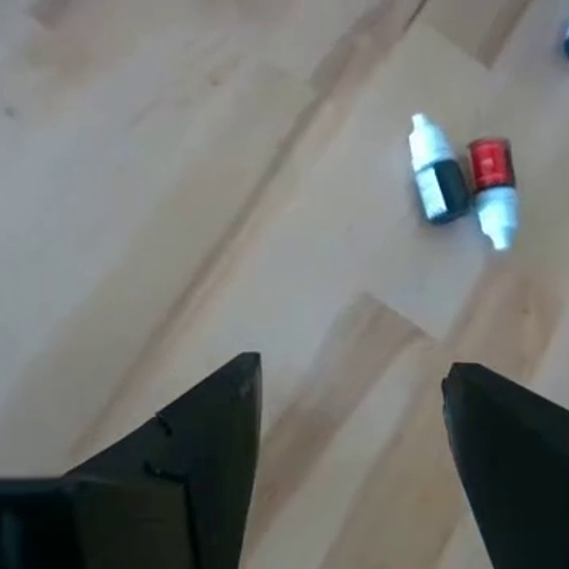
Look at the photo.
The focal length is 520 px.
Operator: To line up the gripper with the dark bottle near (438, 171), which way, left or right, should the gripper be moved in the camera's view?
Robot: Right
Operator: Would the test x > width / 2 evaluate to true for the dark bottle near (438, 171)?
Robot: Yes
